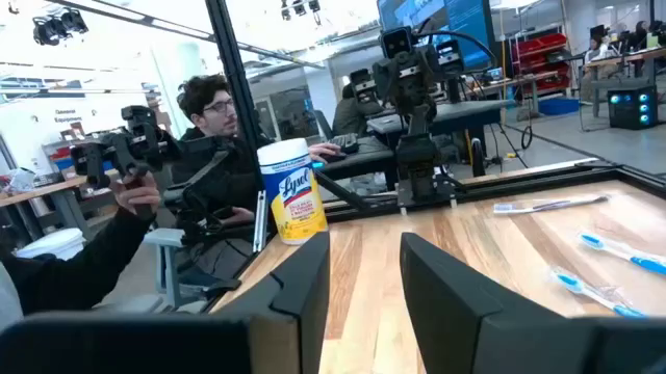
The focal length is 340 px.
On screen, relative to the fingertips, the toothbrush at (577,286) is lower.
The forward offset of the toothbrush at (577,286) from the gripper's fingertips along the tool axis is 216 millimeters.
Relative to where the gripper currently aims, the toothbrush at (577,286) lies 260 millimeters to the right and 178 millimeters down.
